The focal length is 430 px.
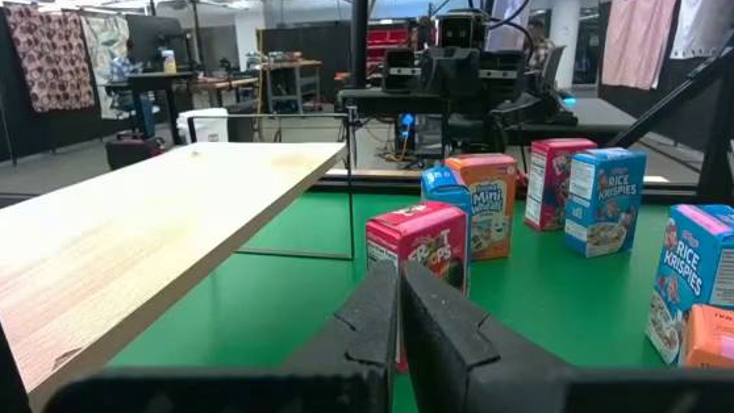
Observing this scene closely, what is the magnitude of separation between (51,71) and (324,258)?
5933 mm

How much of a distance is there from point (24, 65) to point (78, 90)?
0.598 meters

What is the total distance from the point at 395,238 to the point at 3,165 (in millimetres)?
5915

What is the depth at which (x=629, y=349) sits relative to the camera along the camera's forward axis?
1.186 ft

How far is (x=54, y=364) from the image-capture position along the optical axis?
14.3 cm

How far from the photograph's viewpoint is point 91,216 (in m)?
0.282

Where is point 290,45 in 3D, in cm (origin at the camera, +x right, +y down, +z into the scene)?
(-90.1, -187.9, 493.3)

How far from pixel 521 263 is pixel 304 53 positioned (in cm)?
496.3

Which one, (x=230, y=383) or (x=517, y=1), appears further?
(x=517, y=1)

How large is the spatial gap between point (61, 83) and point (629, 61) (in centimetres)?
670.9

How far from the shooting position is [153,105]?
4.417m

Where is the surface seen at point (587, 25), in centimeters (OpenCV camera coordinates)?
(249.3, -204.9, 482.6)

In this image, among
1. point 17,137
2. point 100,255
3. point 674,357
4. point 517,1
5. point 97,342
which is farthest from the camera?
point 17,137

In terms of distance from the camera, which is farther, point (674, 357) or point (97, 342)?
point (674, 357)

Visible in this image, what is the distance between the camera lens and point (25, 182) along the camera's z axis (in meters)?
3.948

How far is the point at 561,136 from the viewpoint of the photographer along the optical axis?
1.057 metres

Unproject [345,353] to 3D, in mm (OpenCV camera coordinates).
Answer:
(-3, 21, 61)

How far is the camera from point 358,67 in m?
1.244

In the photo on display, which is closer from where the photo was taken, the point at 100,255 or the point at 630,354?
the point at 100,255

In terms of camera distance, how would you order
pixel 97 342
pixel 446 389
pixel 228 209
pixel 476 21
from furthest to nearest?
1. pixel 476 21
2. pixel 228 209
3. pixel 97 342
4. pixel 446 389

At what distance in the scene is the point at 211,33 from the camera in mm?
4763

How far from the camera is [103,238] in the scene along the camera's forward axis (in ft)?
0.810

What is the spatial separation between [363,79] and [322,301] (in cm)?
94.2
